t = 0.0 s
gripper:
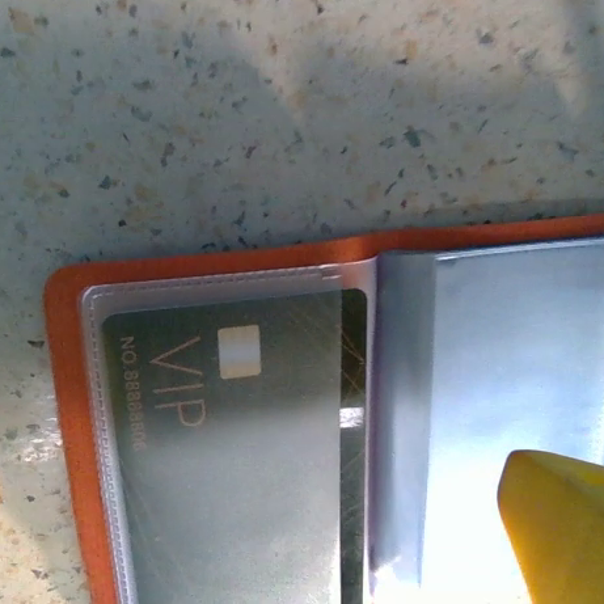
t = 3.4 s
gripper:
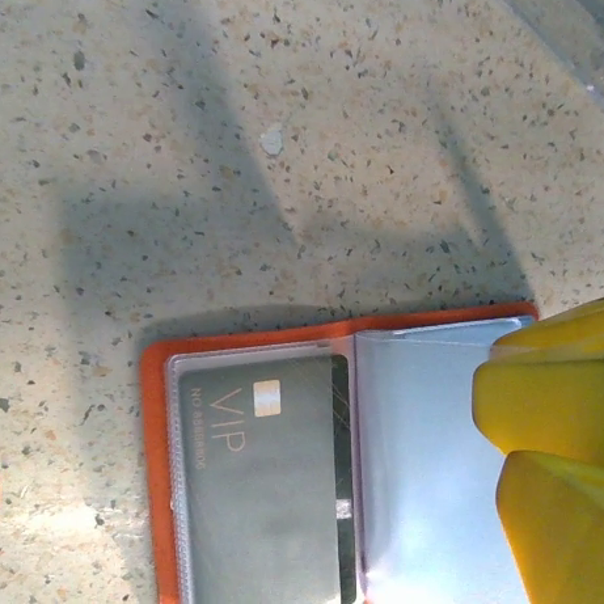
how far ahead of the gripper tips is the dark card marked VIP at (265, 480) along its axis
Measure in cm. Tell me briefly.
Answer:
5.4 cm from the fingertips.
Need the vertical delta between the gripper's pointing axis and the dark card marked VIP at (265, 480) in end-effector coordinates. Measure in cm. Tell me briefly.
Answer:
6.0 cm down relative to the gripper axis.
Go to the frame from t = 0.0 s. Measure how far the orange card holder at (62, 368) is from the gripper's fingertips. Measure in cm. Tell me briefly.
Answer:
About 4.5 cm straight-line.
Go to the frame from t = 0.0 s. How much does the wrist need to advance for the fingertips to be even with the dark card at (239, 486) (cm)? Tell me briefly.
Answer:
Roughly 1.5 cm.
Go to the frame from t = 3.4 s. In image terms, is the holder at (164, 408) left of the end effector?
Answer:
Yes.
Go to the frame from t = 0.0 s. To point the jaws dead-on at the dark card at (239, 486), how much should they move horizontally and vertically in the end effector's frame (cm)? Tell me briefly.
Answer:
I'd say 0.1 cm to the left and 1.9 cm down.
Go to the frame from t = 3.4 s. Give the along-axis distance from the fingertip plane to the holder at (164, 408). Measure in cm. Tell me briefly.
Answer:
It's 5.8 cm.
